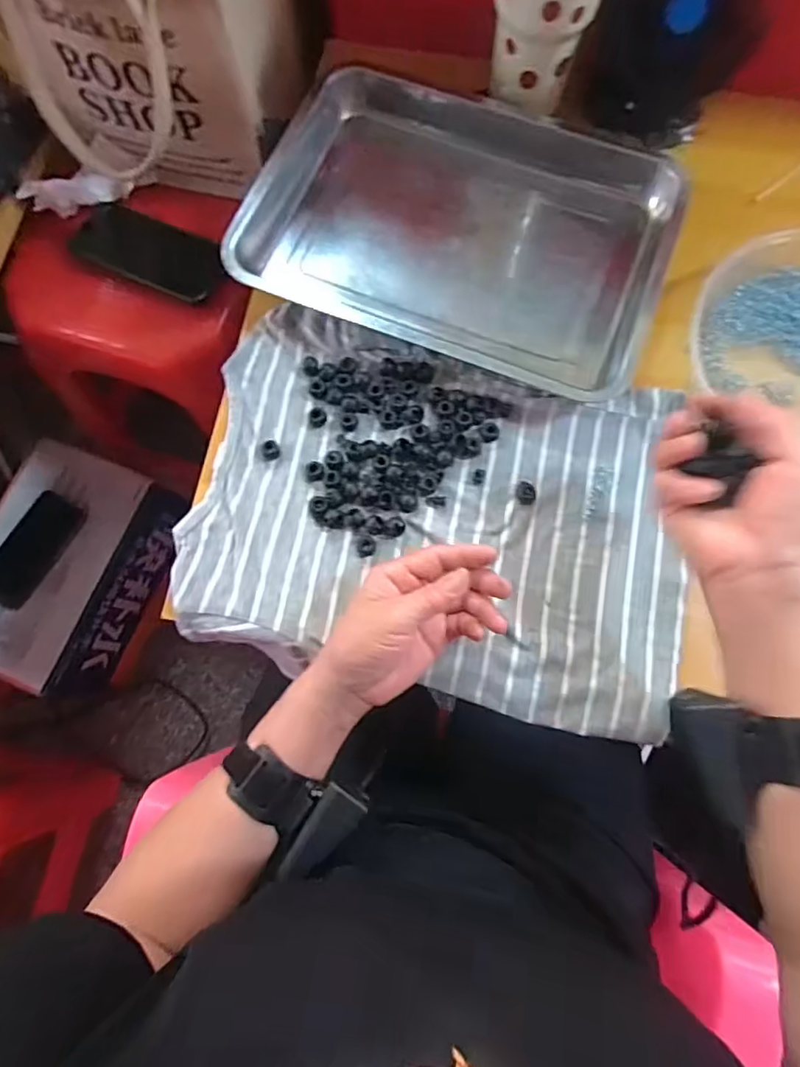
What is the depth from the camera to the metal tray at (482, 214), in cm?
49.3
